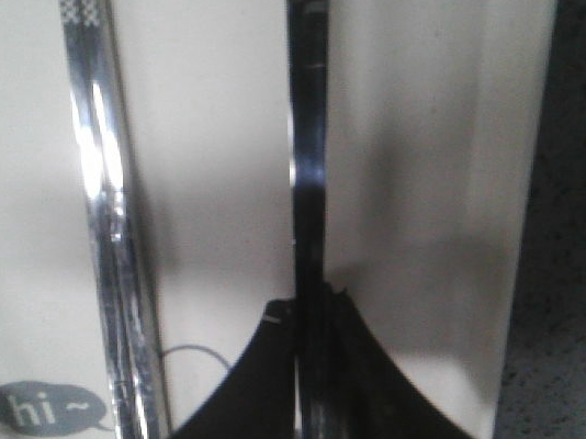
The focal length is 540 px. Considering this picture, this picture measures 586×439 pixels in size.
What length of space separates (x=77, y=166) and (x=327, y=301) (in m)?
0.064

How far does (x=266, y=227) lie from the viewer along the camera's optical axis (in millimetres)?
127

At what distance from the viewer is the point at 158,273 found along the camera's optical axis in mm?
132

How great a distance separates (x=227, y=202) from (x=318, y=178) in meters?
0.025

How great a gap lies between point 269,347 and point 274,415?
0.057 feet

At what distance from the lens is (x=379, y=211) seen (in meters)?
0.123

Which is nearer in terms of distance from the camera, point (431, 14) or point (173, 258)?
point (431, 14)

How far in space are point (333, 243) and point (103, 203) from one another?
5.4 centimetres

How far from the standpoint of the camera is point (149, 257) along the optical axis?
0.430ft

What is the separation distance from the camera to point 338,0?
0.352 feet

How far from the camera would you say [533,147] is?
0.117m

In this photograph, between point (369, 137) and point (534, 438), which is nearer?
point (369, 137)

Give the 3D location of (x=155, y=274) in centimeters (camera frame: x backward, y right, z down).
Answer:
(-13.3, -3.3, 1.3)

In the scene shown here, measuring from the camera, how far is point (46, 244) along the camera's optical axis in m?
0.131

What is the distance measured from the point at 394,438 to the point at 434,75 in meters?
0.074

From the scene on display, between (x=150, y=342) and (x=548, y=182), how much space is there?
10.2 cm

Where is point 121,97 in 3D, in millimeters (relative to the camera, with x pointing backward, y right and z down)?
(-117, -37, -27)

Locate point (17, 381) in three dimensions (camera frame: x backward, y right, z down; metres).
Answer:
(-0.146, -0.072, 0.042)

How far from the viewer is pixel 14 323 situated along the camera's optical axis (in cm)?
13.9

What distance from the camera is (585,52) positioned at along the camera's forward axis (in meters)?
0.110

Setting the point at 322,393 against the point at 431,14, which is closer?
the point at 431,14
